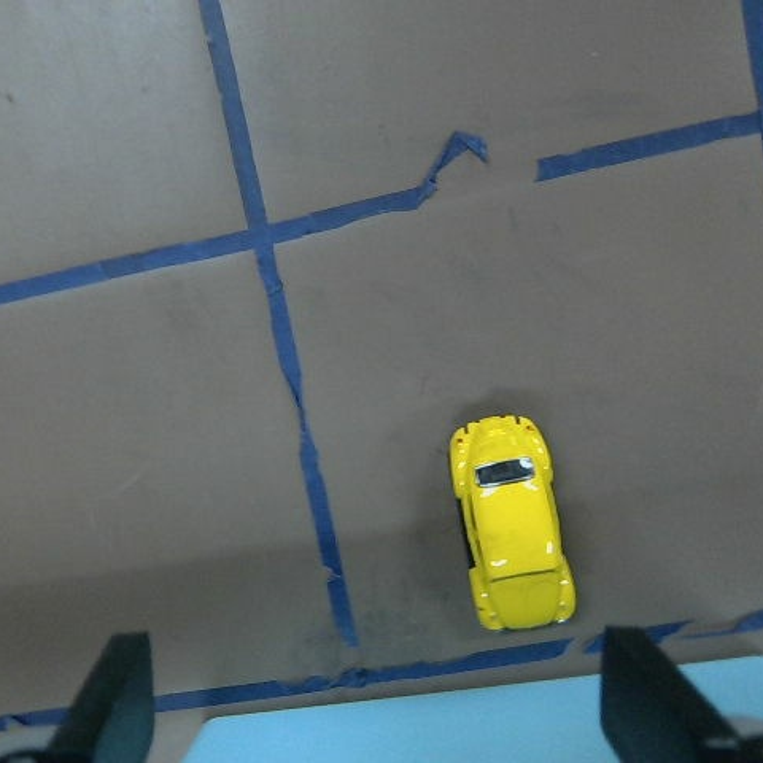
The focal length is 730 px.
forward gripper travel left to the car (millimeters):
174
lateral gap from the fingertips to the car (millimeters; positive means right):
81
